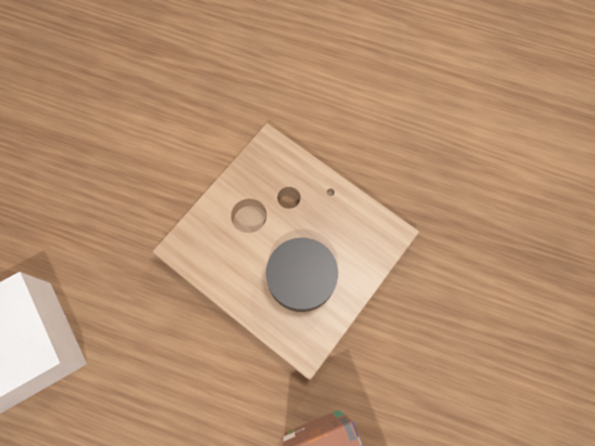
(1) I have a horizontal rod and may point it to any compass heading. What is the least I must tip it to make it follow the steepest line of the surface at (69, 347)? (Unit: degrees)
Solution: 90
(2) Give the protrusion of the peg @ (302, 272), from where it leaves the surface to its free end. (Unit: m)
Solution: 0.017
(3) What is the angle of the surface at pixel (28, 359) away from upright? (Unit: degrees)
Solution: 90
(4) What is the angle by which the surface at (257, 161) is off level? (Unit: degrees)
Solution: 0
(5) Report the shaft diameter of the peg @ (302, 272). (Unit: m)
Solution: 0.047
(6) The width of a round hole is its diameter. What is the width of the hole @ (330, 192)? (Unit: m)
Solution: 0.006
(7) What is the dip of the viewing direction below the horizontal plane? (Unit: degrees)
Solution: 73
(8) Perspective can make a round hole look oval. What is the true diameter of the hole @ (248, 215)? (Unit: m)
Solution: 0.026
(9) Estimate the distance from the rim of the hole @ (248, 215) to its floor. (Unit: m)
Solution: 0.016
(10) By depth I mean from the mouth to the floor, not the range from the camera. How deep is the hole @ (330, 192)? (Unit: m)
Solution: 0.007
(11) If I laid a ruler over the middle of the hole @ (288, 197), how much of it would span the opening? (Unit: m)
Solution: 0.017
